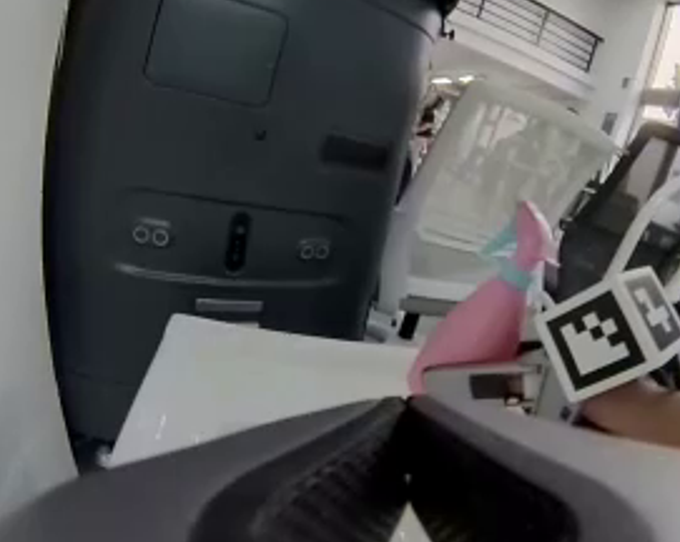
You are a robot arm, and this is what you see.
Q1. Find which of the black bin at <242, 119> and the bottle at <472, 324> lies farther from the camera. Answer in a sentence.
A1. The black bin is further.

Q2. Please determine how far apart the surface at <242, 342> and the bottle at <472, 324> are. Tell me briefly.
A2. roughly 0.246 meters

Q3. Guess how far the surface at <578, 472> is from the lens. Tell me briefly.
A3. Close to 0.062 meters.

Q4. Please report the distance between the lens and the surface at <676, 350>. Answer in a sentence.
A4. Its depth is about 0.186 meters.

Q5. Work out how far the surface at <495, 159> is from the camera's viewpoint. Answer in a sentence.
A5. Its depth is about 0.717 meters.

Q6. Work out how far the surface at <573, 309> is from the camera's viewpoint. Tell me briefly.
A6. Close to 0.216 meters.

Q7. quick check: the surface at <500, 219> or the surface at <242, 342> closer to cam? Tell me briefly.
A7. The surface at <242, 342>, I think.

